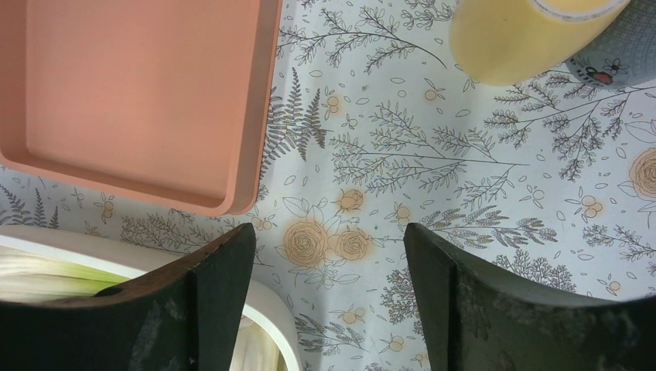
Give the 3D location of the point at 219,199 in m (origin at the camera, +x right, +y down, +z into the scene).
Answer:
(-0.094, 0.008, 0.282)

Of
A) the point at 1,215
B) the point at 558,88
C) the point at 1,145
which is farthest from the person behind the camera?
the point at 1,215

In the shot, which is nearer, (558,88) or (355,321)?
(558,88)

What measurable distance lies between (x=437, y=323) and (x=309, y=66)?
9.06 inches

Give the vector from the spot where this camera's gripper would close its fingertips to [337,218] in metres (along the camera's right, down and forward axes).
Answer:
(0.006, 0.007, 0.140)

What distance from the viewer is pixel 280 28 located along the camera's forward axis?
0.277 meters

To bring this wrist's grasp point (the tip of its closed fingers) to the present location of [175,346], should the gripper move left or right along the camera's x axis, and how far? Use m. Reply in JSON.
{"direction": "left", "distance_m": 0.035}

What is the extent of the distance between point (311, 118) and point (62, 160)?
23.4cm

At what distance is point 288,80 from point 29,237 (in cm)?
23.5

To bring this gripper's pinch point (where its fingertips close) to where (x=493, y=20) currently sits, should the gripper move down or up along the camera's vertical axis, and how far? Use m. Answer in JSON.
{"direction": "up", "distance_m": 0.113}

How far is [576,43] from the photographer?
176 millimetres

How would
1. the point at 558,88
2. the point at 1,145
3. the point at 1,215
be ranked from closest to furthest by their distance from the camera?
the point at 558,88 < the point at 1,145 < the point at 1,215

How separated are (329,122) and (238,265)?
0.180 metres

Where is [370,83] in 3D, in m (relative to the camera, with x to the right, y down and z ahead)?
(0.032, -0.086, 0.272)

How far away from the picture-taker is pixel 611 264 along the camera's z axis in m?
0.261

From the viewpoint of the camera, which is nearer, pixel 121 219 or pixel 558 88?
pixel 558 88

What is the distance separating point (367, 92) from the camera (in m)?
0.273

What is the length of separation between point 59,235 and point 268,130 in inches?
7.89

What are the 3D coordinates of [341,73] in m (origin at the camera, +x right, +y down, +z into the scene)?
(0.009, -0.095, 0.275)

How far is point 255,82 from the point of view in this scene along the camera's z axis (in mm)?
259

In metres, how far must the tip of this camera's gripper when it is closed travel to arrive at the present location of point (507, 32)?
0.147

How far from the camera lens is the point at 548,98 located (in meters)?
0.254

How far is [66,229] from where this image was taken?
0.332 m

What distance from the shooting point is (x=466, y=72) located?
10.16 inches

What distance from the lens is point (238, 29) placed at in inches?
10.52

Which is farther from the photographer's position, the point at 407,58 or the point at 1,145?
the point at 1,145

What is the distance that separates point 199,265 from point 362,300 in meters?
0.225
